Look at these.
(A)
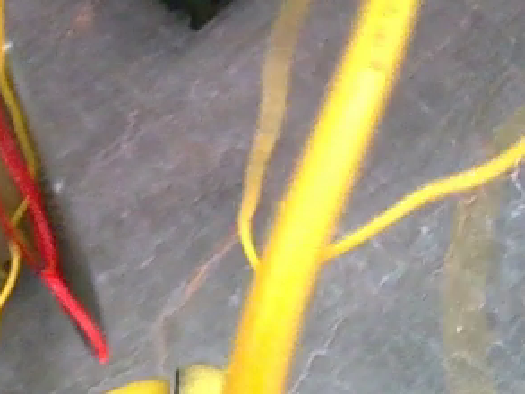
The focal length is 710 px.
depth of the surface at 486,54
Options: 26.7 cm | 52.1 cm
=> 52.1 cm
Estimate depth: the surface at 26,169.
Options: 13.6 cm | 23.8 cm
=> 23.8 cm
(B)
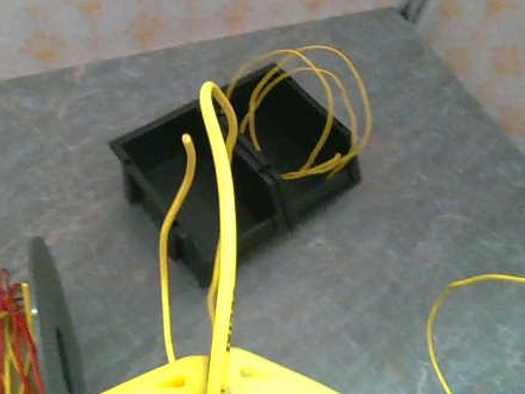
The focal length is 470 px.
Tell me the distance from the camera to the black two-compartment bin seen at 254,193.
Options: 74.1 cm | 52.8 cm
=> 52.8 cm
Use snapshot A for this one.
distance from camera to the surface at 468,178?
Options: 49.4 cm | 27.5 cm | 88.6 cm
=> 49.4 cm
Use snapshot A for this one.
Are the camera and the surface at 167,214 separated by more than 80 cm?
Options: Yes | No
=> No
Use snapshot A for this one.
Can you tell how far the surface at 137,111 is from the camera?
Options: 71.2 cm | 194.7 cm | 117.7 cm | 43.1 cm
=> 43.1 cm
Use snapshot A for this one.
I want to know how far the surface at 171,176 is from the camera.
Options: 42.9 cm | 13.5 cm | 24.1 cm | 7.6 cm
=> 42.9 cm
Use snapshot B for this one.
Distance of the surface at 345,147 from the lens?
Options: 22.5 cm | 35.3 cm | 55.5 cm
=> 55.5 cm
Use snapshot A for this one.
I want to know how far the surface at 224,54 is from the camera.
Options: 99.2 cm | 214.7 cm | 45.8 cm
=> 45.8 cm
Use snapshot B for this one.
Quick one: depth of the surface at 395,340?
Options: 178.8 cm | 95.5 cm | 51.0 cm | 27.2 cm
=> 51.0 cm
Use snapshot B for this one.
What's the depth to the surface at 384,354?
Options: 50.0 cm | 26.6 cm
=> 50.0 cm
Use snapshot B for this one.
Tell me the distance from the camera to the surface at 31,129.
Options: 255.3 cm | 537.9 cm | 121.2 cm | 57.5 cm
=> 57.5 cm
